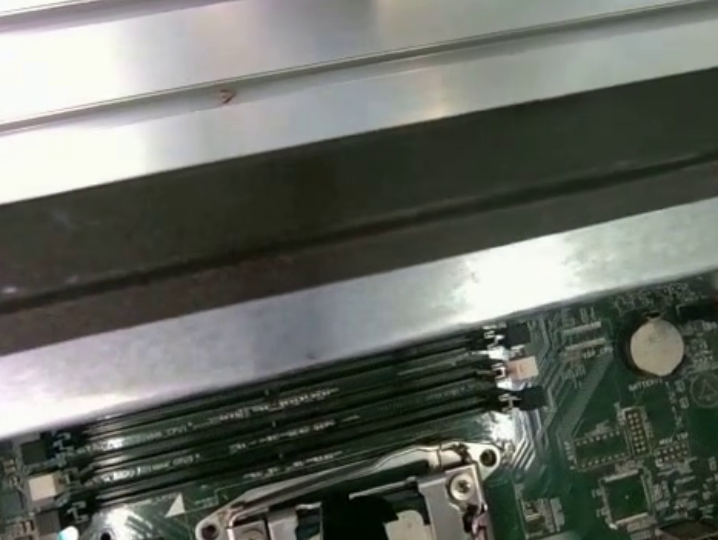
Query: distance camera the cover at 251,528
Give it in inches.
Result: 7.3 inches.
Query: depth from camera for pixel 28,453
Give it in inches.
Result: 6.5 inches.
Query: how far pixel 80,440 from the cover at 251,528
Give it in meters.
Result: 0.059 meters.
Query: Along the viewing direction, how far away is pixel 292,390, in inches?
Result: 7.6 inches.
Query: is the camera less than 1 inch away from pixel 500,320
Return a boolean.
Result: False
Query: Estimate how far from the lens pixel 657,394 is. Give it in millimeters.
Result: 220 millimeters.
